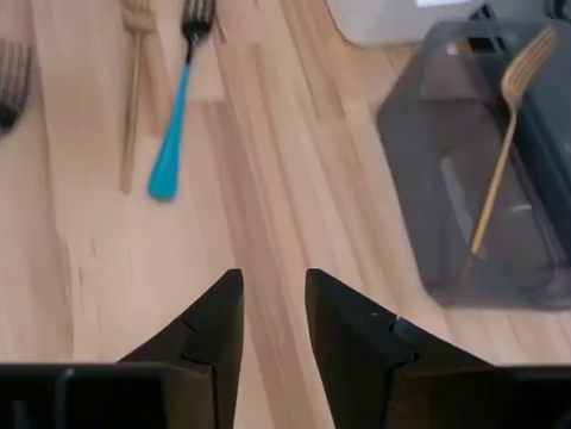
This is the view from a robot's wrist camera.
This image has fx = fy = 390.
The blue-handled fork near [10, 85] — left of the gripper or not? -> Yep.
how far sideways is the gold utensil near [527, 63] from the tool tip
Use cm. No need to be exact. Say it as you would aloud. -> Right: twenty-one centimetres.
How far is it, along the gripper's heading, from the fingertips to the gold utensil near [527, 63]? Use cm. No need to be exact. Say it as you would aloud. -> Twenty-two centimetres.
